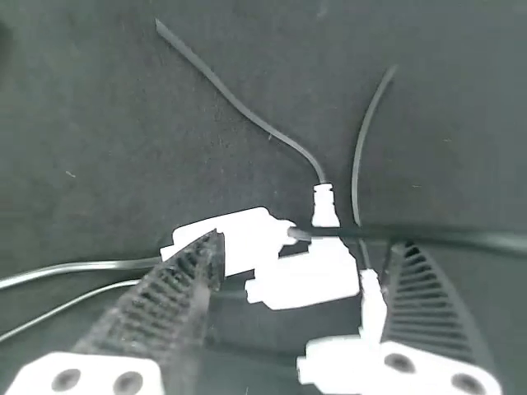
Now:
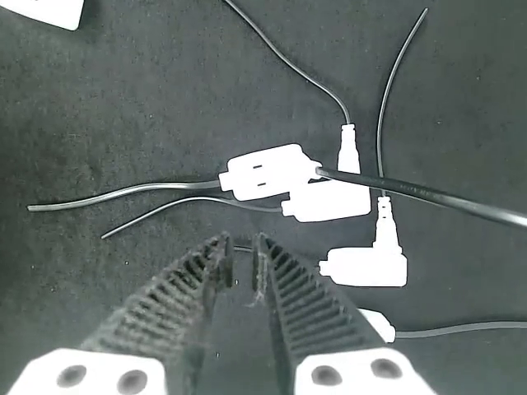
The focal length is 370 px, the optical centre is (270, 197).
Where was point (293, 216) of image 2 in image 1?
[262, 302]
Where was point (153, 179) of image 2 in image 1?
[71, 258]
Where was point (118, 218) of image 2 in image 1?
[12, 317]
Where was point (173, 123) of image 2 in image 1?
[101, 185]
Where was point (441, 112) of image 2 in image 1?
[417, 173]
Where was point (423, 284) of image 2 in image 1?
hidden
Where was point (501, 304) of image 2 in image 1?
out of view
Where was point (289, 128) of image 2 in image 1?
[250, 191]
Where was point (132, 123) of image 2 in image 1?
[43, 185]
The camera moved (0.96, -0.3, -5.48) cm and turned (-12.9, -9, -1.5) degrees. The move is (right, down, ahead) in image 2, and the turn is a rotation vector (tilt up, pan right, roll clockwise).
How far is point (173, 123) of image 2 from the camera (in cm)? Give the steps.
Match in image 1: (101, 185)
Lens distortion: small
With the camera's turn undone = (101, 185) rotated by (12.9, 9, 1.5) degrees = (164, 99)
Disparity in y = 99 - 123 = -24 px
Pixels from centre = 99 - 197 = -98 px
Depth = (focal length * move down - pixels from centre * move ahead) / disparity = (370 * (-0.3) - (-98) * (-5.48)) / (-24) = (-111 - 537.04) / (-24) = -648.04 / (-24) = 27.0 cm
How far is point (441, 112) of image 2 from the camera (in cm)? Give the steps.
Match in image 1: (417, 173)
Lens distortion: small
With the camera's turn undone = (417, 173) rotated by (12.9, 9, 1.5) degrees = (500, 86)
Disparity in x = 500 - 441 = 59 px
Pixels from centre = 500 - 270 = 230 px
Depth = (focal length * move right - pixels from centre * move ahead) / disparity = (370 * 0.96 - 230 * (-5.48)) / 59 = (355.2 - (-1260.4)) / 59 = 1615.6 / 59 = 27.4 cm
